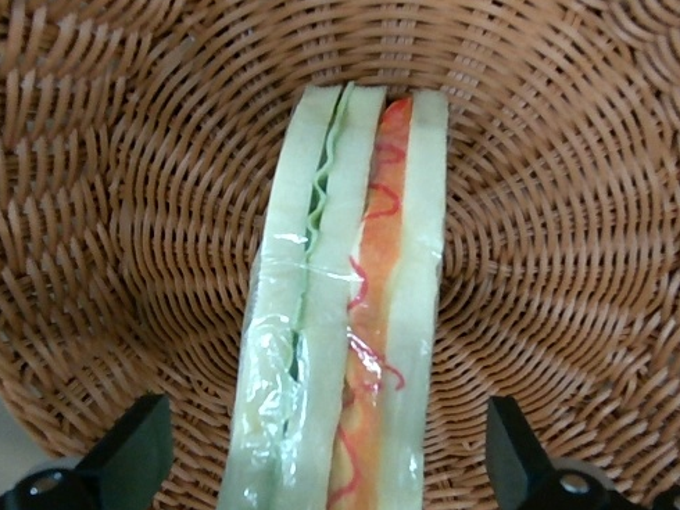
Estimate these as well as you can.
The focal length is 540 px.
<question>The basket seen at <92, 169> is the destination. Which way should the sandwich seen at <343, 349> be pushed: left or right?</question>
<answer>Left.</answer>
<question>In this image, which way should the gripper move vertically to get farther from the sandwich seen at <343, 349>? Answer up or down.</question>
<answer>Down.</answer>
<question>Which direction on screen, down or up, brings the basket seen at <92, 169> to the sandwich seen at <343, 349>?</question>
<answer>Down.</answer>
